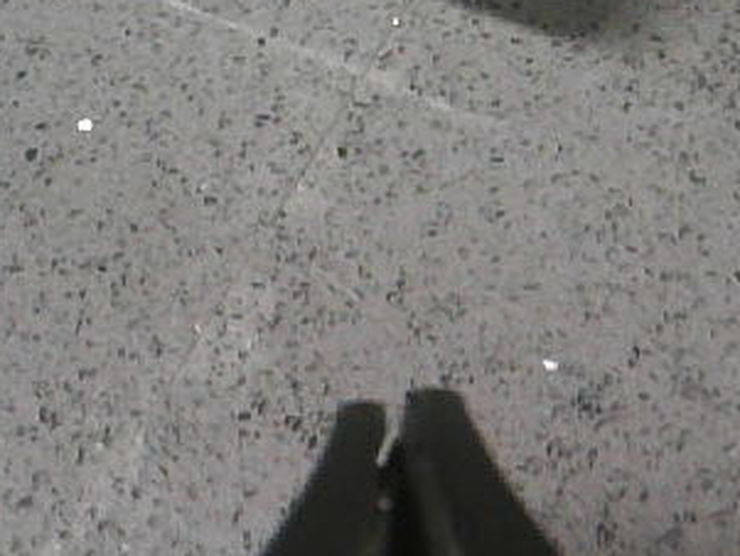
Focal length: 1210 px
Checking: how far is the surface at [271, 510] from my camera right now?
0.260 meters
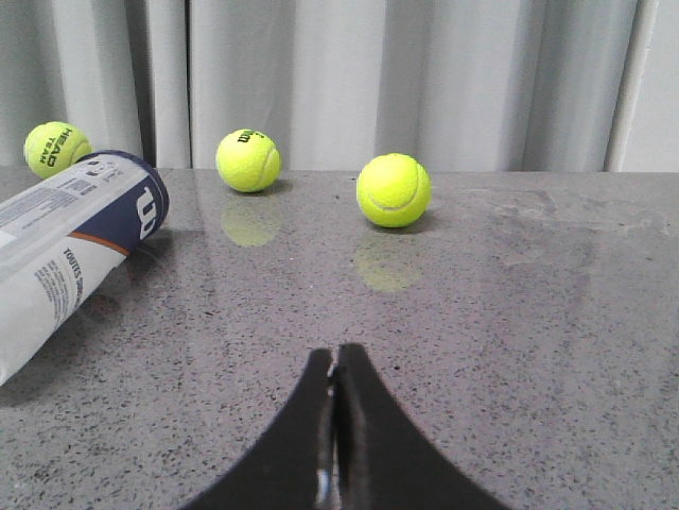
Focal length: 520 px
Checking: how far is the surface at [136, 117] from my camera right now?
0.662 meters
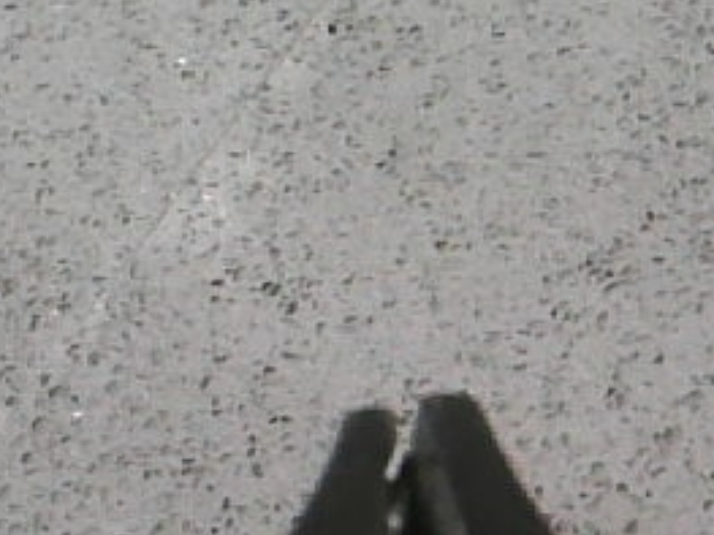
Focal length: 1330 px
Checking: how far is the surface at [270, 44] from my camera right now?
0.292 meters
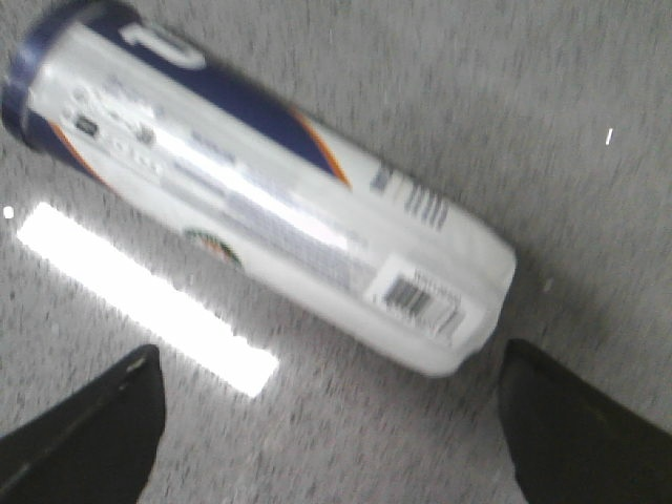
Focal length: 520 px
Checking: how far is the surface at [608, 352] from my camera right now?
0.280 meters
